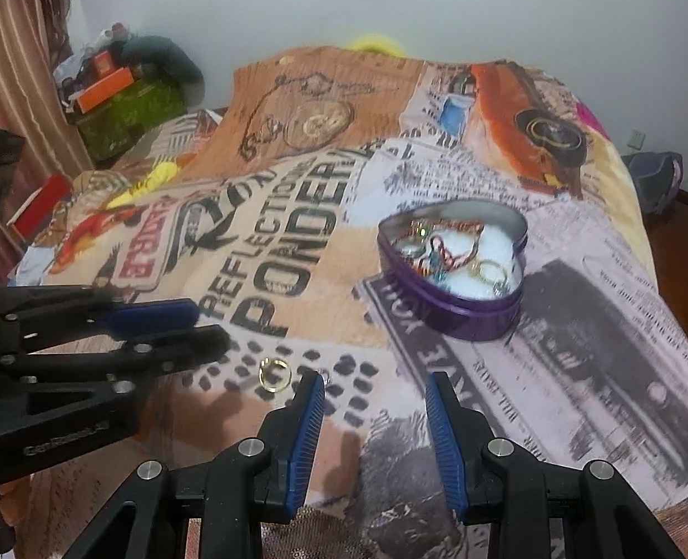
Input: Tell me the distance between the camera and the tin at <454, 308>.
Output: 17.4 cm
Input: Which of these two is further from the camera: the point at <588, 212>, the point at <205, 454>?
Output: the point at <588, 212>
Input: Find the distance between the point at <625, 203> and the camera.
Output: 41.6 cm
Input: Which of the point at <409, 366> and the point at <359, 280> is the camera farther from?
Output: the point at <359, 280>
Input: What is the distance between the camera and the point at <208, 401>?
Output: 17.5 cm
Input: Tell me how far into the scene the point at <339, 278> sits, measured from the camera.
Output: 23.8 cm
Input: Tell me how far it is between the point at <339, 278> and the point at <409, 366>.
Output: 8.5 cm
